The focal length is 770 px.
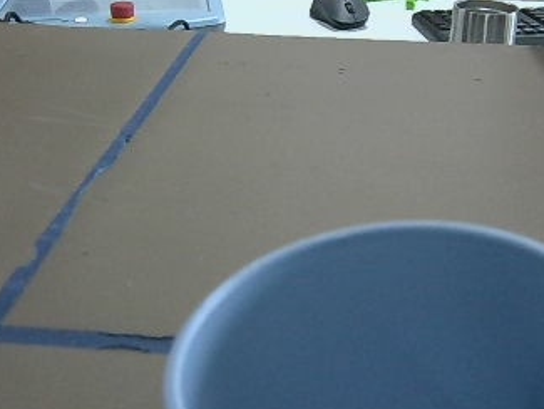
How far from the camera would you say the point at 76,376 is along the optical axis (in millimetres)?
289

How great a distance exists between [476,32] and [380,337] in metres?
0.536

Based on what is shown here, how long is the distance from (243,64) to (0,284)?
29.8cm

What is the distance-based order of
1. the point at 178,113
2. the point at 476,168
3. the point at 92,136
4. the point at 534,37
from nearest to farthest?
the point at 476,168 → the point at 92,136 → the point at 178,113 → the point at 534,37

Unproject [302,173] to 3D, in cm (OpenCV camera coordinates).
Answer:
(1.7, -1.7, 42.7)

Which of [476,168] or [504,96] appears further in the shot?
[504,96]

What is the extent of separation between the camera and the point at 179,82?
549mm

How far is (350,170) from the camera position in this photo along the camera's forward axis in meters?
0.431

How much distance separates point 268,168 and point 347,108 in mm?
101

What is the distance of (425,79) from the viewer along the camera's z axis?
55.7 cm

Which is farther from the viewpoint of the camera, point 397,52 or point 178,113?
point 397,52

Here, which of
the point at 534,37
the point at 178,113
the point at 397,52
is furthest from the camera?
the point at 534,37

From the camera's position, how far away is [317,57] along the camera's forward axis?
1.959 feet

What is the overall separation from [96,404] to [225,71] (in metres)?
0.338

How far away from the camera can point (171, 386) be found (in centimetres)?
15.0

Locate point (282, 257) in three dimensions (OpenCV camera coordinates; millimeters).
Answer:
(2, 11, 168)

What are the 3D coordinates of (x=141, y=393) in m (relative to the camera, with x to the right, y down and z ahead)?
(-0.045, 0.065, 0.281)

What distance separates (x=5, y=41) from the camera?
0.631 metres

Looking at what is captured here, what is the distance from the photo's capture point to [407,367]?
17.8 cm

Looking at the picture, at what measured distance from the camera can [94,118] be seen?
494mm

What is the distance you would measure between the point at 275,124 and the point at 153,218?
13.1 cm

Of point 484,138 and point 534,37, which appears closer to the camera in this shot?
point 484,138

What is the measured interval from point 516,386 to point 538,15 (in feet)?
3.041
